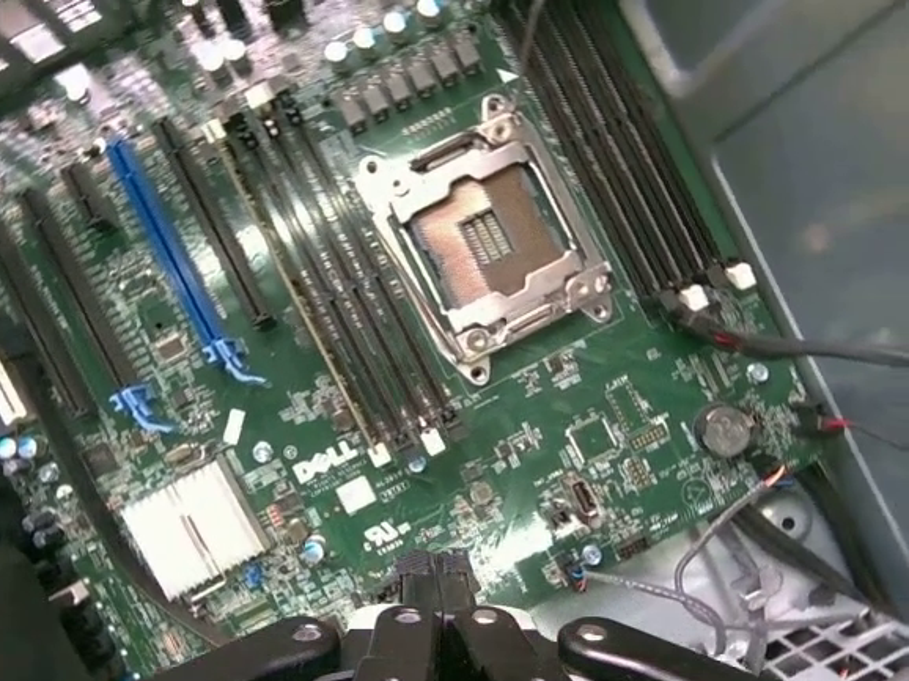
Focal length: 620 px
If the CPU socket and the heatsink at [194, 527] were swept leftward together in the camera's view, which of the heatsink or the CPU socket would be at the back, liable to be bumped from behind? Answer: the CPU socket
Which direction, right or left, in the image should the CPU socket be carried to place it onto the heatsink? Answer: left
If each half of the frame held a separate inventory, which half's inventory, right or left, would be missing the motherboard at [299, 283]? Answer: right
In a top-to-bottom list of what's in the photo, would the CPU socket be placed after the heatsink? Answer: no
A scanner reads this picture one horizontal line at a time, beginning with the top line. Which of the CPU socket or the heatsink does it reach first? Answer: the CPU socket
